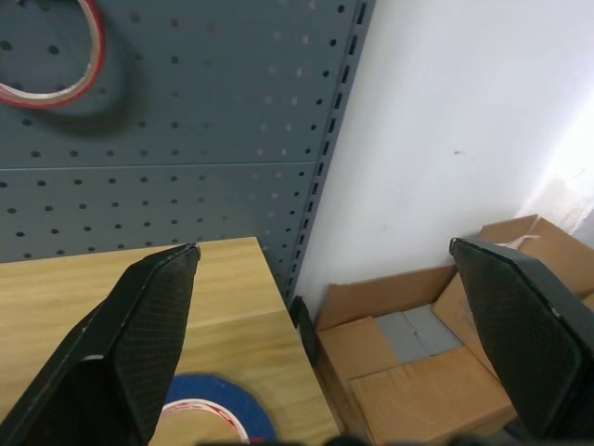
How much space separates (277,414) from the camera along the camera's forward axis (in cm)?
25.9

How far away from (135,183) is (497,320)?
302mm

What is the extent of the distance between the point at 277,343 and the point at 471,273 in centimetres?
23.7

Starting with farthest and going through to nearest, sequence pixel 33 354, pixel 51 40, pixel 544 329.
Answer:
pixel 33 354 > pixel 51 40 > pixel 544 329

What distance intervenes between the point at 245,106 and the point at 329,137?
3.99 inches

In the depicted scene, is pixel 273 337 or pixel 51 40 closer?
pixel 51 40

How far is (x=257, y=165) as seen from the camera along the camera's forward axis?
35.5 centimetres

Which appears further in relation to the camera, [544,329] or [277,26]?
[277,26]

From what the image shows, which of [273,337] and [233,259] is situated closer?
[273,337]

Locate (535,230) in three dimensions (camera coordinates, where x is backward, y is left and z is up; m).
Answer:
(-1.050, -0.711, -0.024)

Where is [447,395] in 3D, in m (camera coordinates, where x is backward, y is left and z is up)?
(-0.781, -0.338, -0.373)

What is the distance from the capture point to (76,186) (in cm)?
29.8

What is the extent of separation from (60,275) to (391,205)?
0.558m

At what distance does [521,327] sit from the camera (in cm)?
7.3

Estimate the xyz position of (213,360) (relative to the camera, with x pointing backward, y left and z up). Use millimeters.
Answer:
(-287, 62, -108)

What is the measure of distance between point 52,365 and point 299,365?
0.844ft

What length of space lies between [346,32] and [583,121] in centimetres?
77.8

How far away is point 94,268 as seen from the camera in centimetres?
33.6

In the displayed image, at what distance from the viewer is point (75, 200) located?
306mm

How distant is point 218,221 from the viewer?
0.382 metres

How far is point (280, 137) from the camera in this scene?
0.344m

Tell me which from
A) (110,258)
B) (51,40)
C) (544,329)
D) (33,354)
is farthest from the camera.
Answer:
(110,258)

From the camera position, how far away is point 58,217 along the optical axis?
31.0 centimetres
